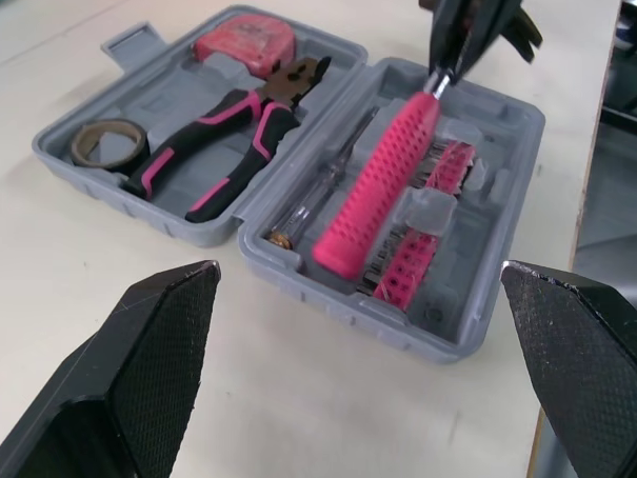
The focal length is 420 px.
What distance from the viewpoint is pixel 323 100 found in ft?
0.885

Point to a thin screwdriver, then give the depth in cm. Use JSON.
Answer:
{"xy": [311, 202], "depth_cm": 22.4}

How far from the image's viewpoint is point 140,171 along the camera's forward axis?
8.66 inches

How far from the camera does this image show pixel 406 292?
0.620ft

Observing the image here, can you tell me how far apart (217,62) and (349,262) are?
185mm

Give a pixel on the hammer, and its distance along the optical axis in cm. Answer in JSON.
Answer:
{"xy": [380, 184], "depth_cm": 20.8}

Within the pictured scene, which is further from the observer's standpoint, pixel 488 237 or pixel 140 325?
pixel 488 237

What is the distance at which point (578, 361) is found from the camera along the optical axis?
0.072 meters

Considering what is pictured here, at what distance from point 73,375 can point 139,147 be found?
0.660 ft

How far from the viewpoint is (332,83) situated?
0.928 feet

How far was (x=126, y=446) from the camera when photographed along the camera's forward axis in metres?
0.061

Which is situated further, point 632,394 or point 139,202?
point 139,202

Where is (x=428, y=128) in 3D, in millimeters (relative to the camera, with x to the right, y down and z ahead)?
(59, -59, 221)

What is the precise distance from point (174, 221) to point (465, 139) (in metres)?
0.179

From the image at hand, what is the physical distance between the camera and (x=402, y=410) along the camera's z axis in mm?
174

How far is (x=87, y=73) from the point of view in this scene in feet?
0.958

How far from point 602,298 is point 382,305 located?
0.112 meters

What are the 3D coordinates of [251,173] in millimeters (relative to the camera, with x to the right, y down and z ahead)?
(-37, -36, 230)

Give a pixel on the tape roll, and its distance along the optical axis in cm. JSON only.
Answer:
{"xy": [104, 142], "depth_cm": 23.8}

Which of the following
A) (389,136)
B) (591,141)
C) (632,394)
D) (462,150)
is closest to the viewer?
(632,394)
